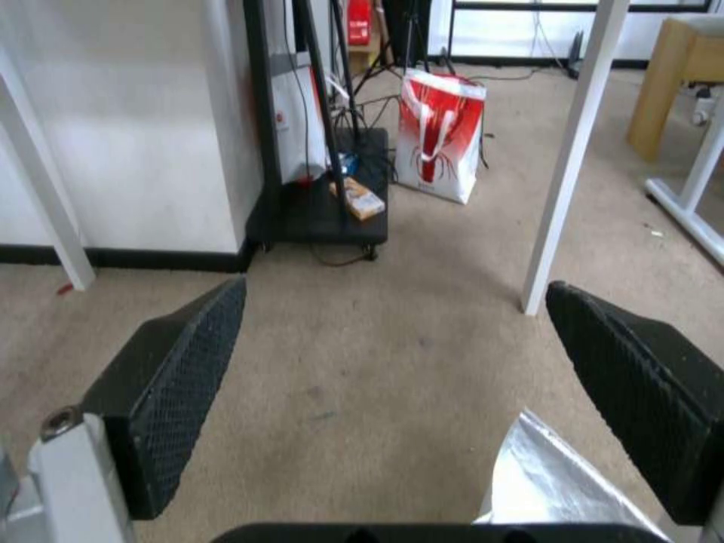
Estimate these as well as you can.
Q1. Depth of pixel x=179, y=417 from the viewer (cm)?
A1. It's 7.9cm away.

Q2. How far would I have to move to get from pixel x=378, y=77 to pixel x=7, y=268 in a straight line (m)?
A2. It comes to 1.991m.

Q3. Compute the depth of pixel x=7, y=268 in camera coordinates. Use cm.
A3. 105.4cm or so.

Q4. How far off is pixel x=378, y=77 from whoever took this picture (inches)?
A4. 94.0in or so.

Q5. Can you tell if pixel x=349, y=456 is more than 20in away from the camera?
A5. yes

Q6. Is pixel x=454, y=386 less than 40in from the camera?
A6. yes

